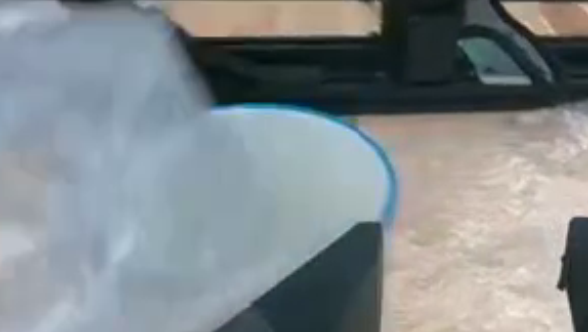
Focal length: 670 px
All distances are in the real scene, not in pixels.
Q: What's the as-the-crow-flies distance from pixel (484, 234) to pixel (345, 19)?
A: 0.297 m
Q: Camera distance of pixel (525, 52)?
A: 0.436 m
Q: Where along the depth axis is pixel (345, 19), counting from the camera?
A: 0.588 m
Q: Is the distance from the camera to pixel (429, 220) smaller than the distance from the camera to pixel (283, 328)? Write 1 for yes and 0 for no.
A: 0
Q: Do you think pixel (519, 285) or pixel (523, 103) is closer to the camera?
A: Pixel (519, 285)
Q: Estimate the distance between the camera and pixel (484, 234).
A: 0.347 m
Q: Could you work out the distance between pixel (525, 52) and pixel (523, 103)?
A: 0.037 m
